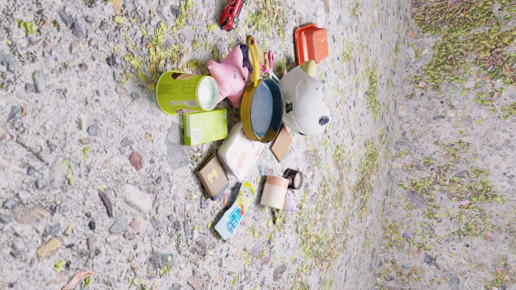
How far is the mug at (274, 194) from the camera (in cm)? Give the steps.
Endpoints: (278, 176), (271, 207)
Physical size ~ 11.4 cm
Size in the image = sqrt((278 - 271)**2 + (207 - 176)**2) = 32 px
Focal length ~ 370 px
Depth = focal length * physical size / size in the image = 370 * 11.4 / 32 = 131.8 cm
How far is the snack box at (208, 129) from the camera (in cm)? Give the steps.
Endpoints: (183, 127), (228, 127)
Physical size ~ 12.3 cm
Size in the image = 228 - 183 = 45 px
Depth = focal length * physical size / size in the image = 370 * 12.3 / 45 = 101.1 cm
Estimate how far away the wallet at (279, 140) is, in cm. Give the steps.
Endpoints: (283, 123), (279, 162)
Physical size ~ 14.6 cm
Size in the image = sqrt((283 - 279)**2 + (162 - 123)**2) = 39 px
Depth = focal length * physical size / size in the image = 370 * 14.6 / 39 = 138.5 cm
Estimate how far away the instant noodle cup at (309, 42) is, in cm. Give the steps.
Endpoints: (315, 23), (315, 62)
Physical size ~ 15.5 cm
Size in the image = 62 - 23 = 39 px
Depth = focal length * physical size / size in the image = 370 * 15.5 / 39 = 147.1 cm
